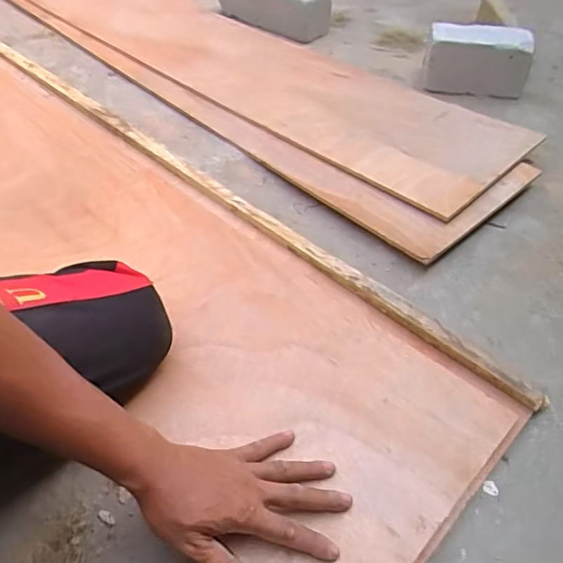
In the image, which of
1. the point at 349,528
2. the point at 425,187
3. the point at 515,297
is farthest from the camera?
the point at 425,187

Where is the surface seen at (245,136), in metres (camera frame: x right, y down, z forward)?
(-0.064, -0.257, 0.894)

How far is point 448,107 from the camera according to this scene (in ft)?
3.088

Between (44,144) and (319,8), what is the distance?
0.688 metres

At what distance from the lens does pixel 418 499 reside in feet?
1.523

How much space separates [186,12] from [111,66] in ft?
0.842

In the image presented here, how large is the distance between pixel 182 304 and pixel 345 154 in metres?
0.408

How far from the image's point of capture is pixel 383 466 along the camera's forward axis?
1.608 ft

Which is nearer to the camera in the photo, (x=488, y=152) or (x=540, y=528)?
(x=540, y=528)

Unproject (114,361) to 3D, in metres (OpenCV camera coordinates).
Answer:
(-0.157, 0.075, 0.472)

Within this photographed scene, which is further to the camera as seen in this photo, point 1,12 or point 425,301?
point 1,12

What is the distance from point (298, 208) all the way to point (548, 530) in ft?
1.733

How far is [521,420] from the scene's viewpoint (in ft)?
1.708

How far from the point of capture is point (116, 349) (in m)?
0.479

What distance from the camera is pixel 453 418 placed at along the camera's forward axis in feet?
1.713

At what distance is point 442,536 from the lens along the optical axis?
1.472ft

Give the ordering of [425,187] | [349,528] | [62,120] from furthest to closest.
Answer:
[62,120] → [425,187] → [349,528]

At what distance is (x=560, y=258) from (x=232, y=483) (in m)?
0.541

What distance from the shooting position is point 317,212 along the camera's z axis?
0.788 m

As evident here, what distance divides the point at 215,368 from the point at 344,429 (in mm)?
160

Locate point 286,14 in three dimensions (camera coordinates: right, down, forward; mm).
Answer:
(12, -612, 1156)

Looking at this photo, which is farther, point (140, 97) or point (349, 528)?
point (140, 97)

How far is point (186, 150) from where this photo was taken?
90.2 cm
